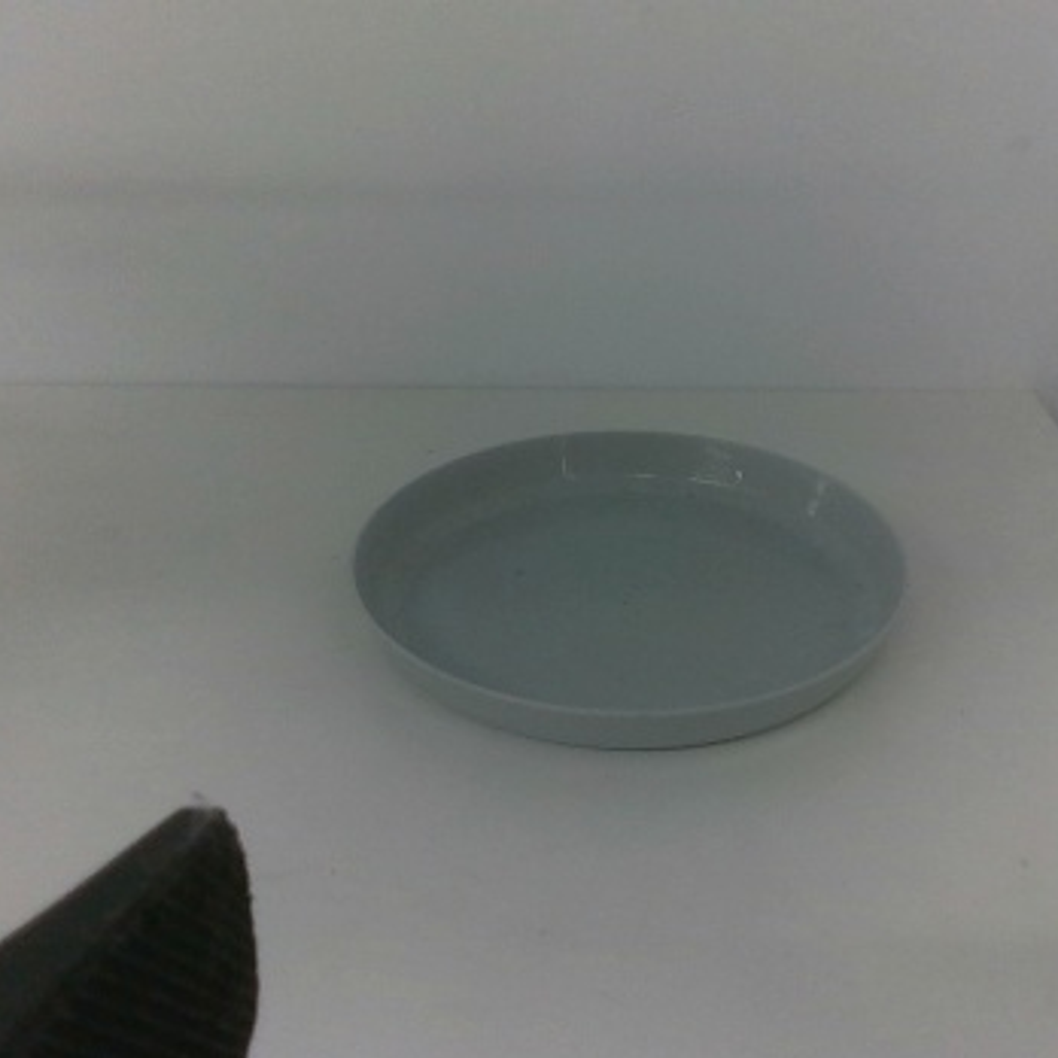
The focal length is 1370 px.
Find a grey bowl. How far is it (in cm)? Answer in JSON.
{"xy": [630, 588], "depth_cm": 48.1}
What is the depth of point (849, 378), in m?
0.66
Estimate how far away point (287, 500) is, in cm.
53.8
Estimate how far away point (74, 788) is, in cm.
38.3
